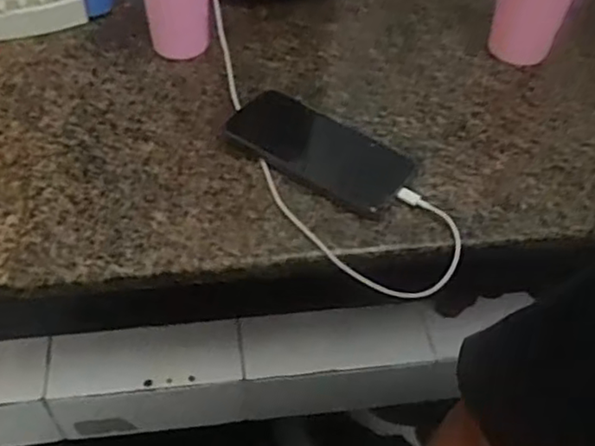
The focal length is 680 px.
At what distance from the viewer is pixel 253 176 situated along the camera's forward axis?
59.1cm

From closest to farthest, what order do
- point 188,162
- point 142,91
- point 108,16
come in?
point 188,162
point 142,91
point 108,16

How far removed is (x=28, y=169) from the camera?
0.592m

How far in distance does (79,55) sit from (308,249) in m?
0.351

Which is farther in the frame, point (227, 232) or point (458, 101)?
point (458, 101)

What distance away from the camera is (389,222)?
22.16 inches

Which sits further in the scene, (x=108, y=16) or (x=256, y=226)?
(x=108, y=16)

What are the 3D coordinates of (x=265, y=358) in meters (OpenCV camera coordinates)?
(-0.034, 0.143, 0.712)

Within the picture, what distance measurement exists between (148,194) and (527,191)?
0.328 meters

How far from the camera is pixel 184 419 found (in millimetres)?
731

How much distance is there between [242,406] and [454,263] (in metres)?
0.300

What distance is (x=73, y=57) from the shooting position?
2.315ft

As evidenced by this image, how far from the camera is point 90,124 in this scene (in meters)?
0.633

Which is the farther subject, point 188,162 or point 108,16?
point 108,16

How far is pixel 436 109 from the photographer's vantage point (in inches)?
25.94

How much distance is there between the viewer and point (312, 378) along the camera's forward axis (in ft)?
2.297

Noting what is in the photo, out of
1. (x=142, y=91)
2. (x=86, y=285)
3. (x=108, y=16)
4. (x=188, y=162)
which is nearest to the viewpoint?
(x=86, y=285)

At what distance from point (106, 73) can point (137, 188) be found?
0.176 m

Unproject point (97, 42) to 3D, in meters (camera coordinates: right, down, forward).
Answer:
(-0.215, -0.194, 0.719)

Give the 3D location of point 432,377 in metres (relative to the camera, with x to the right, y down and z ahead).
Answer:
(0.145, 0.165, 0.734)

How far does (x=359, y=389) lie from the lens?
0.727 metres

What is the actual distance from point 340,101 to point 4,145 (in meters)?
0.318

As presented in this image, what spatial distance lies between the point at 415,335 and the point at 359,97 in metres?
0.260
